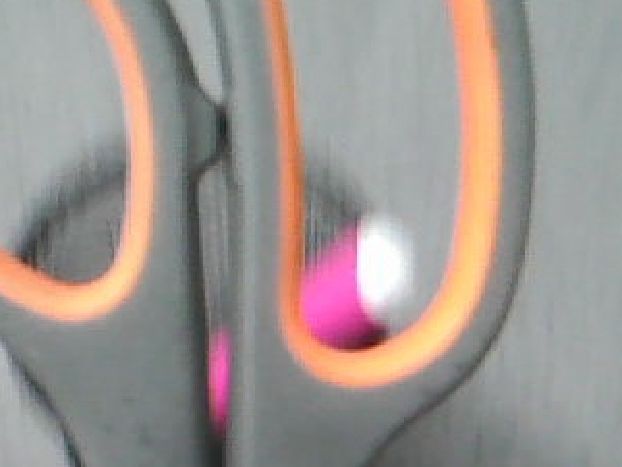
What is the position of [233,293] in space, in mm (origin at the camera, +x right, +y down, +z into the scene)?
(-9, 7, 112)

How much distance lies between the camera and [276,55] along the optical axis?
0.379 ft

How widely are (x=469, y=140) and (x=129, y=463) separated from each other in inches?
2.14

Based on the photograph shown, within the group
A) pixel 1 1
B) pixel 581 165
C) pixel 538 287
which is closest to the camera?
pixel 538 287

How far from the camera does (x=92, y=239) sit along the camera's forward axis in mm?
263

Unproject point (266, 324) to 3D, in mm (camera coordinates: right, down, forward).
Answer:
(-5, 10, 108)

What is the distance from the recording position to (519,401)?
33.7 cm

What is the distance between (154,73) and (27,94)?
349 mm

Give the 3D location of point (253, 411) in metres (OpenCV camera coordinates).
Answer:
(-0.006, 0.019, 0.107)

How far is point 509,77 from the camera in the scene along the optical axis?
120mm

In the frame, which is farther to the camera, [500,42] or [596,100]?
[596,100]

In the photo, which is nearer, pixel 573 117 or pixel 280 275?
pixel 280 275

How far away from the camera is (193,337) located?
106mm

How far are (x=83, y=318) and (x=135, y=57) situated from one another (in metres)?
0.029

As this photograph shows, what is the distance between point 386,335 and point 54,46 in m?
0.294

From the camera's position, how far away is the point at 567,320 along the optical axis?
36.1 centimetres

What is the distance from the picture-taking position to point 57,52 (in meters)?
0.457

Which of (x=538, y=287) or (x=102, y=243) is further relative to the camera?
(x=538, y=287)

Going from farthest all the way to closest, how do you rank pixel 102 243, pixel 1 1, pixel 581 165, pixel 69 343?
pixel 1 1
pixel 581 165
pixel 102 243
pixel 69 343

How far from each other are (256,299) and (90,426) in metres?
0.022

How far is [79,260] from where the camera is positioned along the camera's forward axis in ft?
0.850

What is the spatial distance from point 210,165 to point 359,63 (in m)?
0.351

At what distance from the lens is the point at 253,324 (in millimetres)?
108
